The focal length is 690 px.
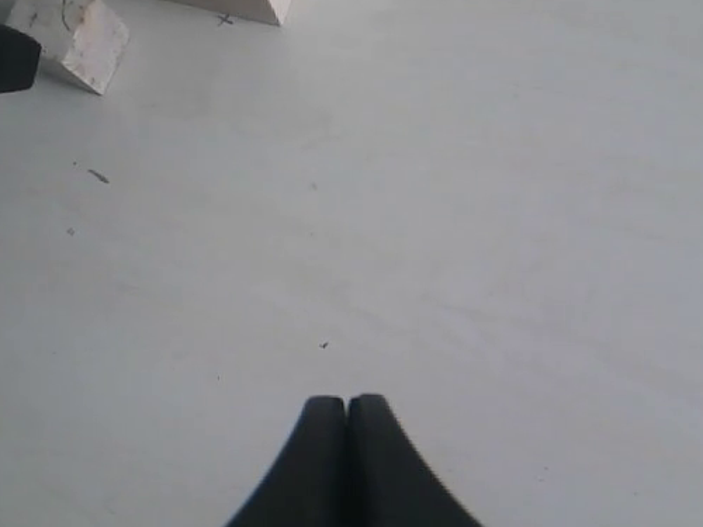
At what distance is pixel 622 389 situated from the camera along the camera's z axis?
30.6cm

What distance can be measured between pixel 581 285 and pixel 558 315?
0.055 feet

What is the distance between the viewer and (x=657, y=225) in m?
0.316

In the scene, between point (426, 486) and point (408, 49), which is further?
point (408, 49)

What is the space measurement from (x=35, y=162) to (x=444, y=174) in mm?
218

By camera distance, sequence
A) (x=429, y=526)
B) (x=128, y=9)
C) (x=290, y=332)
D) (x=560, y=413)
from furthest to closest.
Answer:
1. (x=128, y=9)
2. (x=290, y=332)
3. (x=560, y=413)
4. (x=429, y=526)

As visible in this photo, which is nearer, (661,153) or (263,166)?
(661,153)

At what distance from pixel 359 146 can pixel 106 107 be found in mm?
140

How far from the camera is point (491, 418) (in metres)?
0.313

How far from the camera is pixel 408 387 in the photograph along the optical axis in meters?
0.321

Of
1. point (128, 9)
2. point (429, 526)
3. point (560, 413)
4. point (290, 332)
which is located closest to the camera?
point (429, 526)

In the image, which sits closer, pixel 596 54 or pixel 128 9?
pixel 596 54

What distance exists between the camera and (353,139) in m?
0.345

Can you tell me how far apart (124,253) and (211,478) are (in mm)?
121

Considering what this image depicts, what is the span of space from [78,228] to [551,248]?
239 mm

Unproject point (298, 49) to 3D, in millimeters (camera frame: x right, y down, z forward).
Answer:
(-27, -111, 358)

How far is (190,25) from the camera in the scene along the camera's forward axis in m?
0.370

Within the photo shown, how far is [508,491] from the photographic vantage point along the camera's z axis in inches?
12.07

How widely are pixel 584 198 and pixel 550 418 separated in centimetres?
10.1

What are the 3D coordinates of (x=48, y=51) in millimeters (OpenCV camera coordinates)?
(-148, -104, 337)

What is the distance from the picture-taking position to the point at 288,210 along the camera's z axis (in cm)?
34.5

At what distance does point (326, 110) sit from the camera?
350 mm

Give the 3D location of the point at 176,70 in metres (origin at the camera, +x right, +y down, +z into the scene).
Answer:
(-0.093, -0.103, 0.367)
